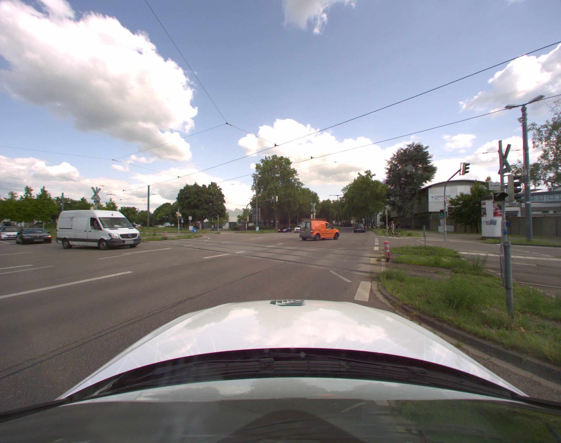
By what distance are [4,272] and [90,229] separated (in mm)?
6765

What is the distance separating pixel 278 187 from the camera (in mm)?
45704

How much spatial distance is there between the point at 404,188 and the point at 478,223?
17.8 metres

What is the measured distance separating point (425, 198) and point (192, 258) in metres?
49.1

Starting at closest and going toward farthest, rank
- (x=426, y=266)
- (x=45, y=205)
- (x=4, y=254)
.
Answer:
(x=426, y=266) < (x=4, y=254) < (x=45, y=205)

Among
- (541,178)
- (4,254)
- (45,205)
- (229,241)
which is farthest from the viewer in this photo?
(45,205)

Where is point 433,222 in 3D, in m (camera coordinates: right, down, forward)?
(29.24, 0.41, 41.14)

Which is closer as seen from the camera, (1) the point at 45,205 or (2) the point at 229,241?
(2) the point at 229,241

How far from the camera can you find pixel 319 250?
12.2 metres

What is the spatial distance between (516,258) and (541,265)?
51.0 inches

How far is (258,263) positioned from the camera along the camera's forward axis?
26.3 ft

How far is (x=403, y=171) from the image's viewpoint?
4188cm

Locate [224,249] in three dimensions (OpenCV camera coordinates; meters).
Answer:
(-3.71, 1.78, 12.94)

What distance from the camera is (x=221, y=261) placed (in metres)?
8.29

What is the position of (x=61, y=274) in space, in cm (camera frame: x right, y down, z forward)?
(-688, 164, 648)

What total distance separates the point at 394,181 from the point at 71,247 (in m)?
48.6

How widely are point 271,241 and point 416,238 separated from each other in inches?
602

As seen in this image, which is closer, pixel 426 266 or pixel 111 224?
pixel 426 266

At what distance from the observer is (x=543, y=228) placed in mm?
24307

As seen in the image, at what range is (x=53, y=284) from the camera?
5.32 metres

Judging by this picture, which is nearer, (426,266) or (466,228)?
(426,266)

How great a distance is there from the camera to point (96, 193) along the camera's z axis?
803 inches

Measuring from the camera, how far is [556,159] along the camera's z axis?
832 inches
